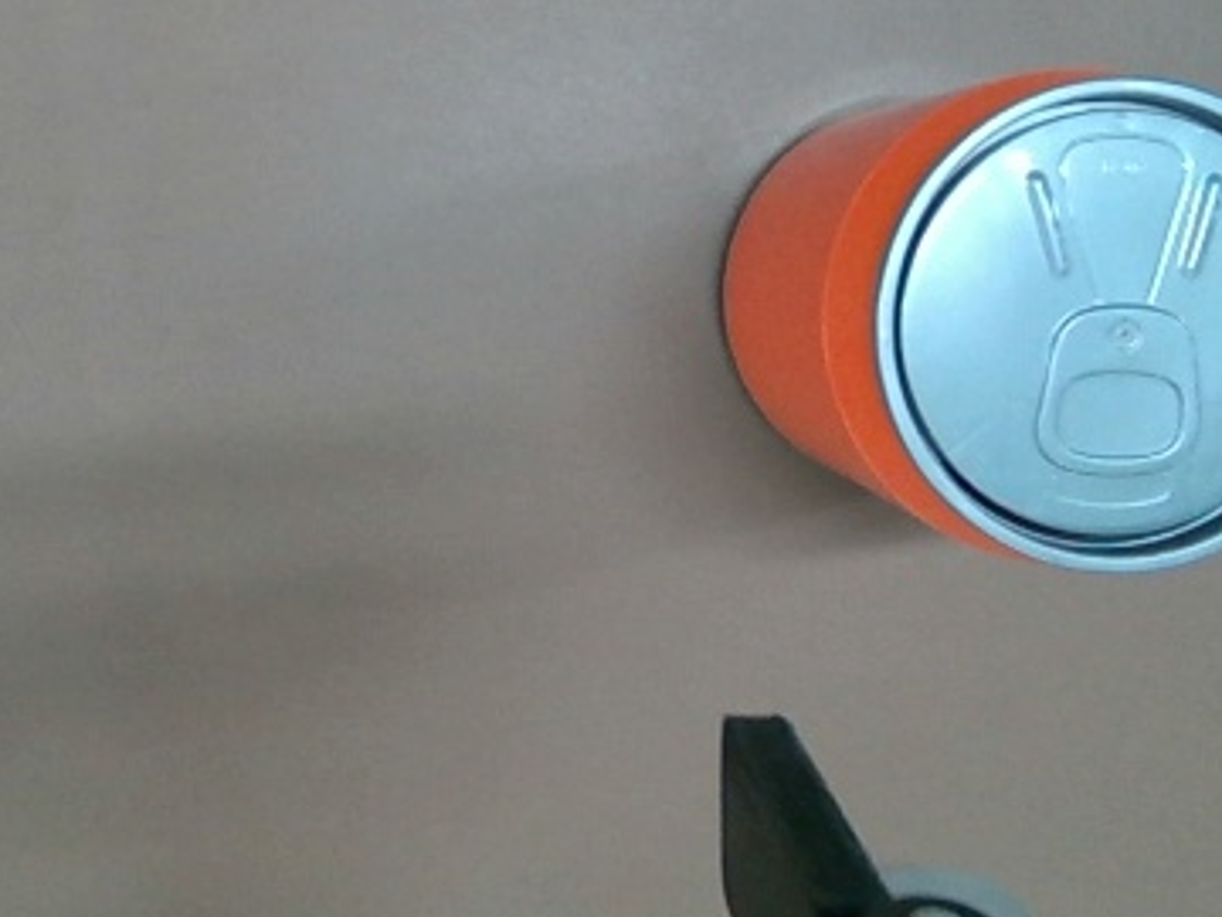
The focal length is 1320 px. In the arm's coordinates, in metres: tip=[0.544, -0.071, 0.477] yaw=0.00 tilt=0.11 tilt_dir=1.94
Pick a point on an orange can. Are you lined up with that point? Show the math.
Orange can: pixel (1060, 303)
Where the gripper would land: (431, 374)
Gap right in the picture ~ 0.216 m
Gap up in the picture ~ 0.040 m
Picture right, in the arm's axes = (cos(yaw), sin(yaw)) = (cos(0.00), sin(0.00)) = (1.000, 0.000)
Picture up, in the arm's axes = (-sin(yaw), cos(yaw)) = (0.000, 1.000)
Move = gap right * picture right + gap up * picture up = 0.216 * (1.000, 0.000) + 0.040 * (0.000, 1.000) = (0.216, 0.040) m
Target = tip + move = (0.544, -0.071) + (0.216, 0.040) = (0.760, -0.031) m
Distance to move = sqrt(0.216**2 + 0.040**2) = 0.220 m
Lined up (within 0.02 m)? 0.220 >= 0.02, so no
